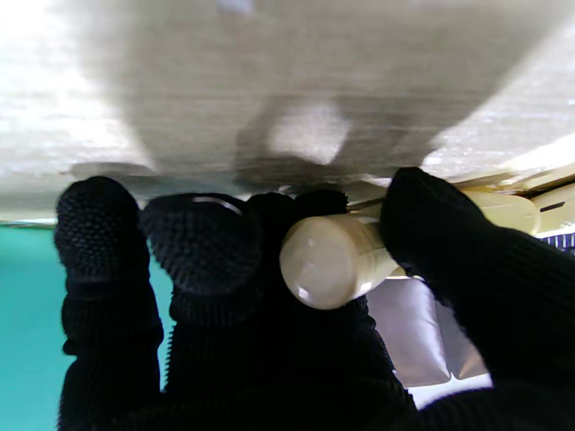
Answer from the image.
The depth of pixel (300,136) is 6.3 centimetres.
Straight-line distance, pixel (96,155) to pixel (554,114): 8.9 centimetres.
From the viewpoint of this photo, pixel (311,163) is 7.9 centimetres away.
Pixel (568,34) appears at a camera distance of 4.1 centimetres.
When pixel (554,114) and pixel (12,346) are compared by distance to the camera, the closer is pixel (554,114).
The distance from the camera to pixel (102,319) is 7.6 centimetres.
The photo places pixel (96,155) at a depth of 6.1 centimetres.
